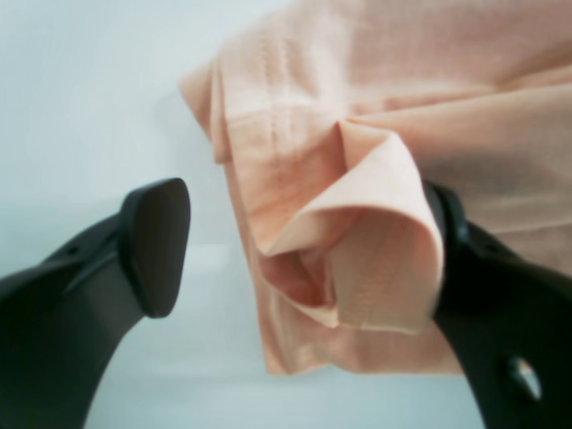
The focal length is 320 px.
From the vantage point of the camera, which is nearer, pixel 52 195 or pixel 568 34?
pixel 568 34

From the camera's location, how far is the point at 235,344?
0.560 feet

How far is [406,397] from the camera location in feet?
0.477

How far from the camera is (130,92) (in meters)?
0.154

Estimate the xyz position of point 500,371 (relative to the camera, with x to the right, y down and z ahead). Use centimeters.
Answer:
(4.6, 3.4, 6.8)

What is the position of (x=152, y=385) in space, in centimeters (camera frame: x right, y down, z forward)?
(-8.1, 10.5, 19.6)

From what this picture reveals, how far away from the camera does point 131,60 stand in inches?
5.89

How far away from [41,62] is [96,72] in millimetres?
34

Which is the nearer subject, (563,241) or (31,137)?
(563,241)

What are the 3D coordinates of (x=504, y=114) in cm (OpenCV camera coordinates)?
(6.1, -2.8, 8.9)

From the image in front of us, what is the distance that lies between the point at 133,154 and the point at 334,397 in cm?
15.6

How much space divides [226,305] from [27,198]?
13.3cm

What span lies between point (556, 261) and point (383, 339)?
0.066 metres

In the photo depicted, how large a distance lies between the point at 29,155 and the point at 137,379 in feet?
0.476

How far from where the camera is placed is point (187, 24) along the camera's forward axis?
138 millimetres

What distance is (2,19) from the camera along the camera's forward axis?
164 millimetres

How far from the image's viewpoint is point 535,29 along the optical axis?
103 mm

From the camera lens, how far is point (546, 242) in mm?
100

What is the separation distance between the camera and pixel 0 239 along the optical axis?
0.200 m

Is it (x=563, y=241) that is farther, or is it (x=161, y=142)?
(x=161, y=142)

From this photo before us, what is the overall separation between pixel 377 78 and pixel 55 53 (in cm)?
15.7
